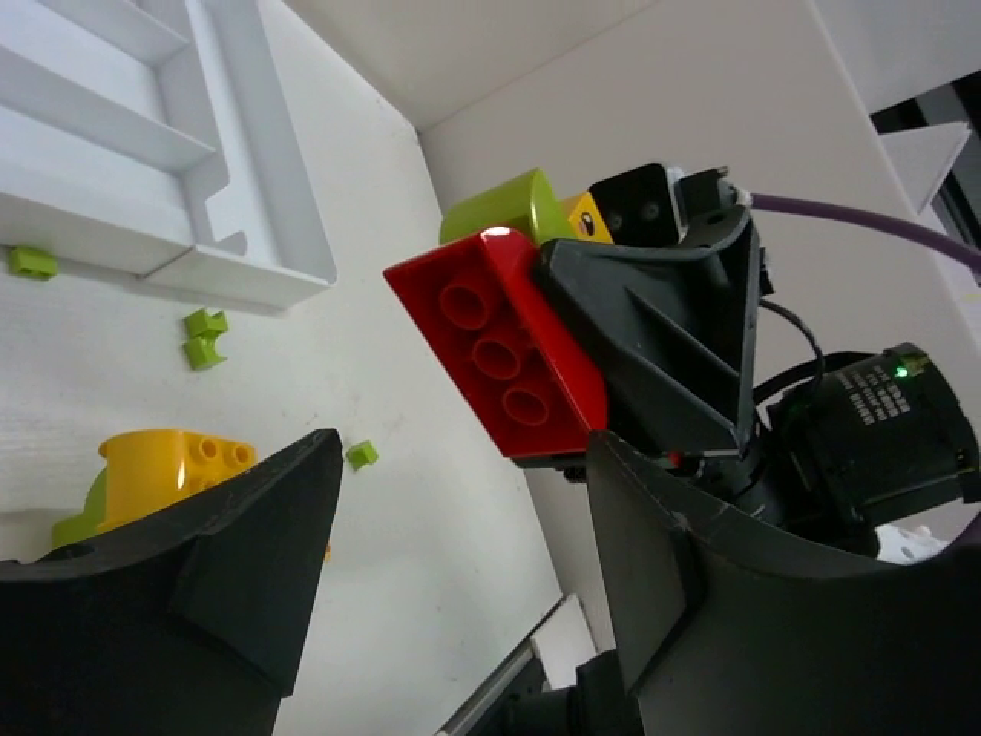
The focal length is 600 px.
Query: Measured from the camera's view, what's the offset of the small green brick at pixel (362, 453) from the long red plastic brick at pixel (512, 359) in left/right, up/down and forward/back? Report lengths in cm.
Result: 10.2 cm left, 6.1 cm down, 28.9 cm forward
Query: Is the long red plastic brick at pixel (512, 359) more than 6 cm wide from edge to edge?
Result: No
